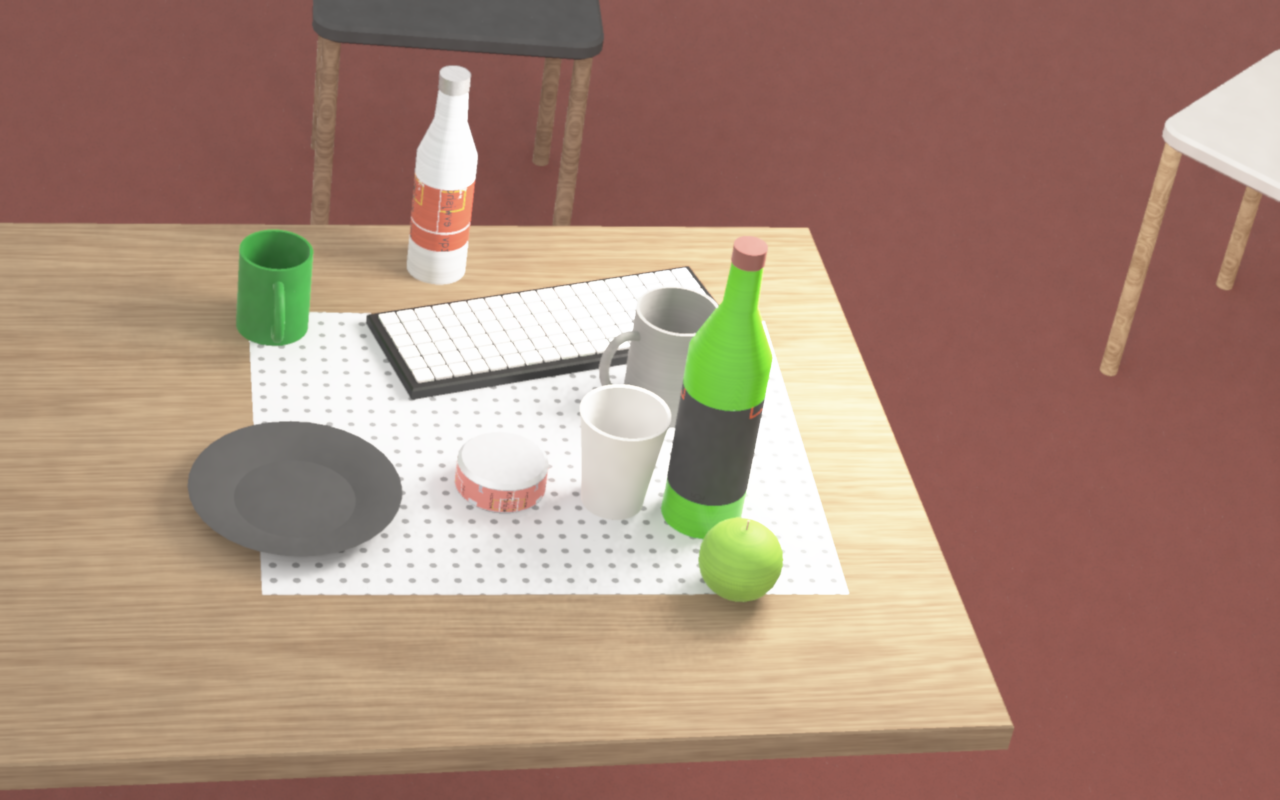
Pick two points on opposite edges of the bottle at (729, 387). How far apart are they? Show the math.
Actual span ≈ 7.5 cm
Edge pixels: (683, 380), (765, 394)
Span in the image = √((765 - 683)² + (394 - 380)²) = 83 px
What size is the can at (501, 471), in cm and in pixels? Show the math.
Actual span ≈ 8.3 cm
Edge pixels: (456, 467), (547, 477)
Span in the image = √((547 - 456)² + (477 - 467)²) = 92 px
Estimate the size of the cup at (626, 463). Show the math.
Actual span ≈ 12.2 cm
Edge pixels: (626, 385), (626, 518)
Span in the image = 518 - 385 = 133 px
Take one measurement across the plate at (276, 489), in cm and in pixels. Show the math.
Actual span ≈ 19.1 cm
Edge pixels: (188, 489), (401, 489)
Span in the image = 401 - 188 = 213 px
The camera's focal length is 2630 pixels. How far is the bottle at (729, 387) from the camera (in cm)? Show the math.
Distance = focal length × actual span / span in the image = 2630 × 7.5 / 83 = 237.7 cm
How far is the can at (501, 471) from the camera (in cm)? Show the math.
Distance = focal length × actual span / span in the image = 2630 × 8.3 / 92 = 237.3 cm
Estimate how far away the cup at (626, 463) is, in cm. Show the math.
Distance = focal length × actual span / span in the image = 2630 × 12.2 / 133 = 241.2 cm
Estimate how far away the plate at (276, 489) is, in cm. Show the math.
Distance = focal length × actual span / span in the image = 2630 × 19.1 / 213 = 235.8 cm
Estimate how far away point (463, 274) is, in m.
2.708
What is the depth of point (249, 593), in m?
2.280
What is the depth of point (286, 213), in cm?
431.4
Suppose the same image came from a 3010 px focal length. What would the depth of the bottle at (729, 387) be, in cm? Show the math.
Distance = focal length × actual span / span in the image = 3010 × 7.5 / 83 = 272.0 cm
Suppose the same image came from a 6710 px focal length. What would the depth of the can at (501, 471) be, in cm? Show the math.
Distance = focal length × actual span / span in the image = 6710 × 8.3 / 92 = 605.4 cm
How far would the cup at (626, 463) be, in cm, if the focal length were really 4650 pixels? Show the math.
Distance = focal length × actual span / span in the image = 4650 × 12.2 / 133 = 426.5 cm
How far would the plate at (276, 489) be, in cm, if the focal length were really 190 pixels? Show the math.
Distance = focal length × actual span / span in the image = 190 × 19.1 / 213 = 17.0 cm
